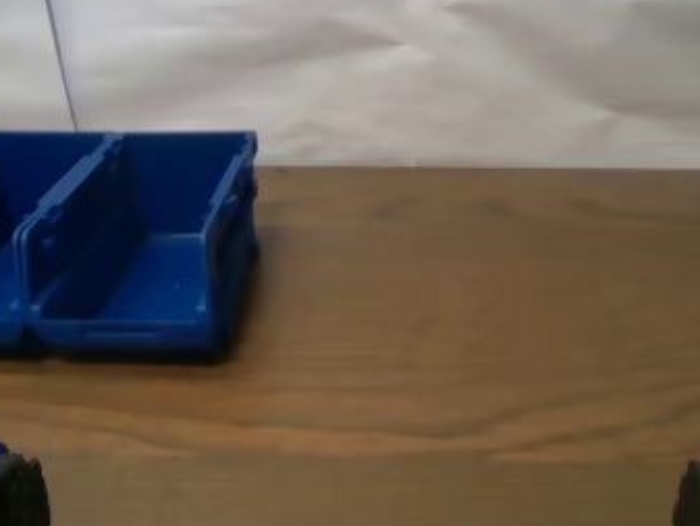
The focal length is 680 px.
L/R of the blue three-compartment tray at (65, 240) w.r.t. gripper ... left
TCP approach offset of the blue three-compartment tray at (65, 240) ... 26.2 centimeters
